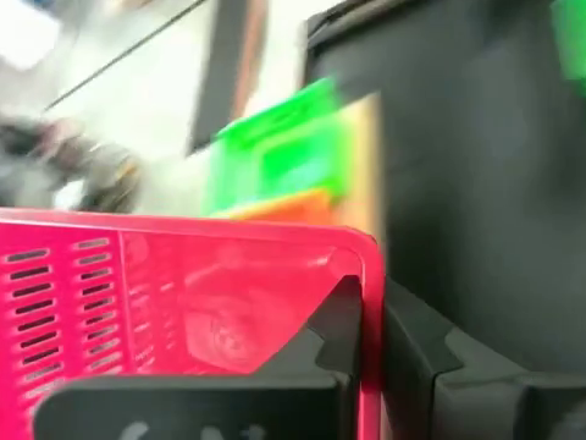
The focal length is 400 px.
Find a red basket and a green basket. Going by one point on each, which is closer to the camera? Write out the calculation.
Red basket: at (105, 293), depth ≈ 17.6 cm
Green basket: at (280, 158), depth ≈ 45.8 cm
Depths: 17.6 < 45.8
Closer: red basket
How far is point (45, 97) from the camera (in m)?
4.209
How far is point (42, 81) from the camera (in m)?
4.299
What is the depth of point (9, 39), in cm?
382.9
